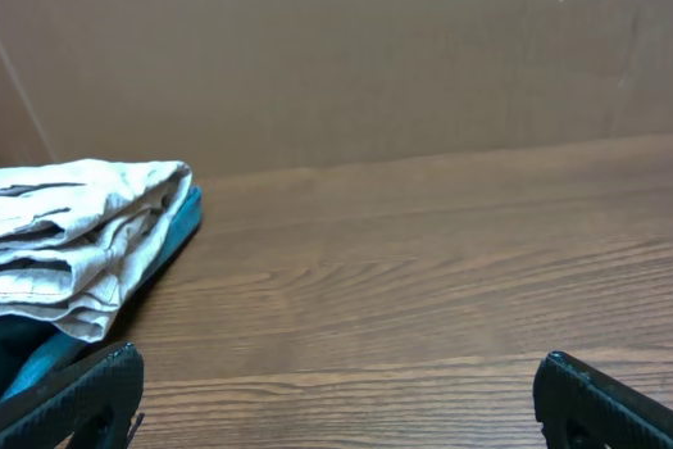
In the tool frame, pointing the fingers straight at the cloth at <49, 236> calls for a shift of 19.8 centimeters left and 6.1 centimeters down.
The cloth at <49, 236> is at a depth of 27.8 centimeters.
